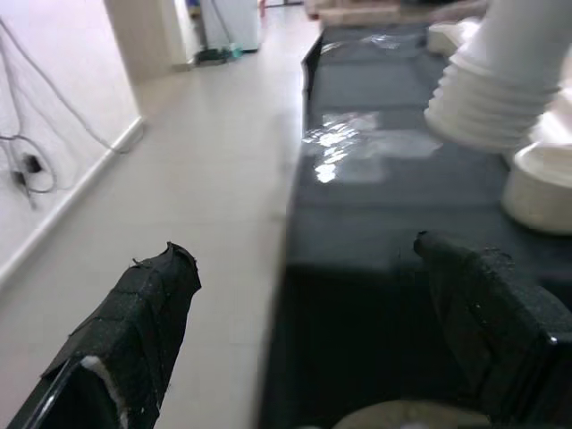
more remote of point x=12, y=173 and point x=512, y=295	point x=12, y=173
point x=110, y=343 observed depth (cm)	6.2
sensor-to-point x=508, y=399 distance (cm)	6.7
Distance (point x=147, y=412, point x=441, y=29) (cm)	68.6
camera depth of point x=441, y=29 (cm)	59.6
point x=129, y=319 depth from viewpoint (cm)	6.7
